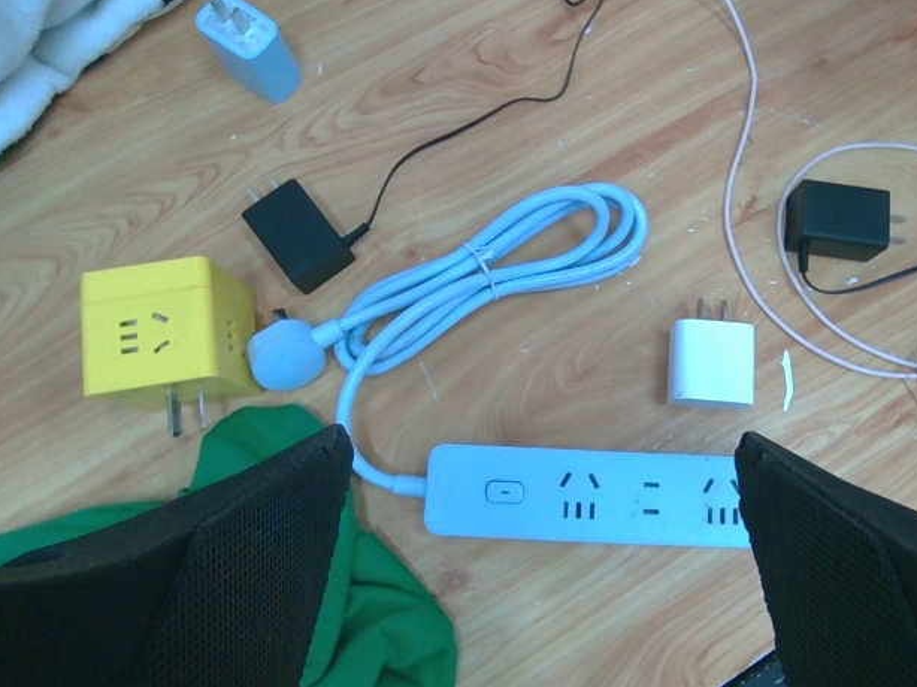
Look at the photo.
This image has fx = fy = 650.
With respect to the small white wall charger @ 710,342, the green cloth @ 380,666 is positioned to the left in the frame.
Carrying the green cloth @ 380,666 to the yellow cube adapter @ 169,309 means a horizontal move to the left in the frame.
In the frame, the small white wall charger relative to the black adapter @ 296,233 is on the right.
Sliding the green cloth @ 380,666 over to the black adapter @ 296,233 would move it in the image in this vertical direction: up.
